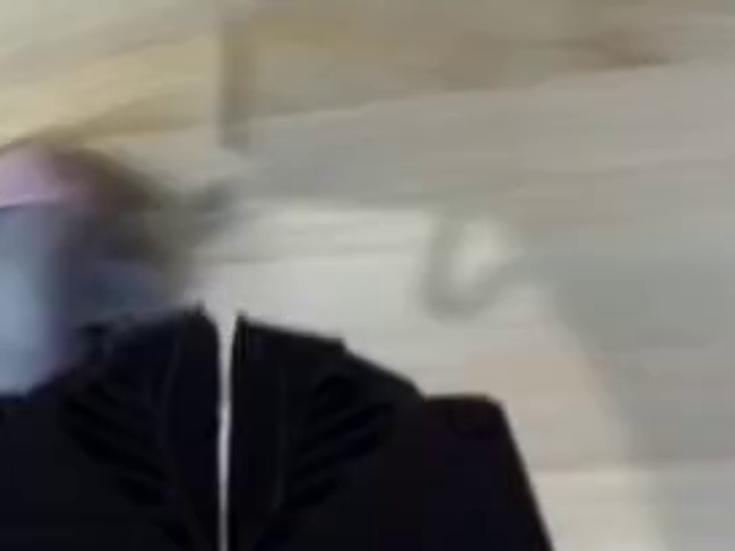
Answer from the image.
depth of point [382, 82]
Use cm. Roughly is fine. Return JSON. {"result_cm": 27}
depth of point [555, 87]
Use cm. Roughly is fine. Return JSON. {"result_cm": 27}
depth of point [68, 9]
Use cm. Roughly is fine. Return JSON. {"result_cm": 26}
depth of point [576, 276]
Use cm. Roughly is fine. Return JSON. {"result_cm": 30}
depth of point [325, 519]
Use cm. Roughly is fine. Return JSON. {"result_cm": 13}
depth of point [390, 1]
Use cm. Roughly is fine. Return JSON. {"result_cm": 26}
